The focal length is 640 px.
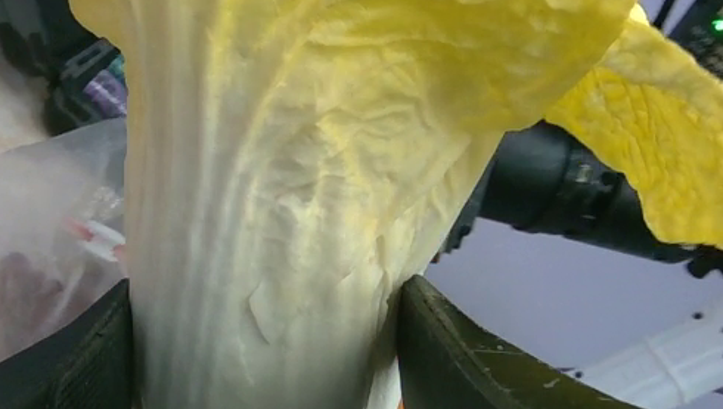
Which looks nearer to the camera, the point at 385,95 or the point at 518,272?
the point at 385,95

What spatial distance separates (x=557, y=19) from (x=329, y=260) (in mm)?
48

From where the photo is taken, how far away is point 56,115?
51.5cm

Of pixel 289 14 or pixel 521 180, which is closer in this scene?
pixel 289 14

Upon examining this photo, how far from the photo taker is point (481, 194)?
262mm

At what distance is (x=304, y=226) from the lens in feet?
0.324

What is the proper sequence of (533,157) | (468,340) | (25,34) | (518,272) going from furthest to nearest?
(518,272), (25,34), (533,157), (468,340)

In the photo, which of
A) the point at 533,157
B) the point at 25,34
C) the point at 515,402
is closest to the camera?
the point at 515,402

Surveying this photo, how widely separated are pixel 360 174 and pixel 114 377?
2.17 inches

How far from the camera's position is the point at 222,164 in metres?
0.092

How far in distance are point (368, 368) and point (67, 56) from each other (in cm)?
50.7

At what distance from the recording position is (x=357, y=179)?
0.326ft

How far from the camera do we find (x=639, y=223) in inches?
11.08

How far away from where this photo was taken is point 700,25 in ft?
0.788

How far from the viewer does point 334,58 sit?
0.293 feet

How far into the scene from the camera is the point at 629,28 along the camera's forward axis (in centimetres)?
11.3

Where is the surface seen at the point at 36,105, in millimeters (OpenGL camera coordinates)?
(-293, 89, -540)

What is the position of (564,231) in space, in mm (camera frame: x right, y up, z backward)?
(85, -11, -285)

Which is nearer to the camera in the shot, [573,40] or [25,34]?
[573,40]

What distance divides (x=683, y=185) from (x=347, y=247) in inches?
3.17

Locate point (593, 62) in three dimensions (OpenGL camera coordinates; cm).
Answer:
(3.3, 2.0, -9.7)

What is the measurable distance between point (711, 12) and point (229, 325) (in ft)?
0.695

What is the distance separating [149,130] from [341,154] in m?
0.030
